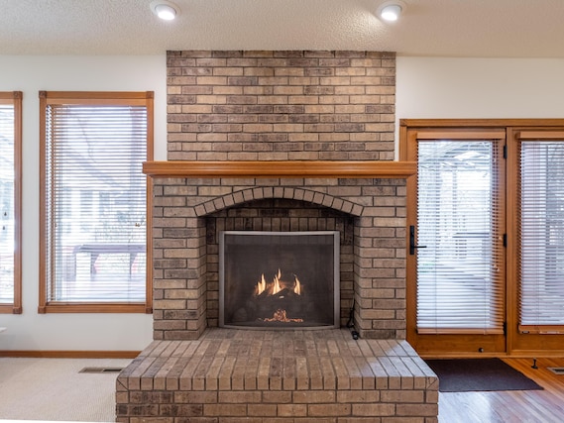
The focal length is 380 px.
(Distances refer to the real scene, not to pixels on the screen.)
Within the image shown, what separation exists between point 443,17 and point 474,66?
2.53 ft

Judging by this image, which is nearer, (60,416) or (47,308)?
(60,416)

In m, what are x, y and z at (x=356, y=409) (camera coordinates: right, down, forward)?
(0.44, 1.17, 2.25)

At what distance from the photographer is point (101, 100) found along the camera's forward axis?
3193 millimetres

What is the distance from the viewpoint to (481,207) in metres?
3.14

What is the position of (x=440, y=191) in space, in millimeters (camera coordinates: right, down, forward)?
(1314, -164, 3141)

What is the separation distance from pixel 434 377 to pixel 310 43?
244 cm

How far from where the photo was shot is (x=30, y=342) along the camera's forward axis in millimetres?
3244

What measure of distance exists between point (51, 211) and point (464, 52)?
3603 mm

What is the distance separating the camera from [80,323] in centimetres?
323

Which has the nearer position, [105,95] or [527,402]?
[527,402]

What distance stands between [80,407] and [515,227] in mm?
3492

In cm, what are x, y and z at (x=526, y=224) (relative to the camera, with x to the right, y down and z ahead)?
(204, 11, 314)

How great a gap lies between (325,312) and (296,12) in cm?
219

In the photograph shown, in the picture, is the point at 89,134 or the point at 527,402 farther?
the point at 89,134

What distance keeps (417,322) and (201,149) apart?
2235mm

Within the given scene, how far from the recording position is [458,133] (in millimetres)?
3098

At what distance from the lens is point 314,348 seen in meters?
2.65

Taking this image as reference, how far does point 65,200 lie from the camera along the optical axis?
3.26 m

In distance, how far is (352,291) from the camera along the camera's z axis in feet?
10.1

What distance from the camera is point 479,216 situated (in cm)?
314
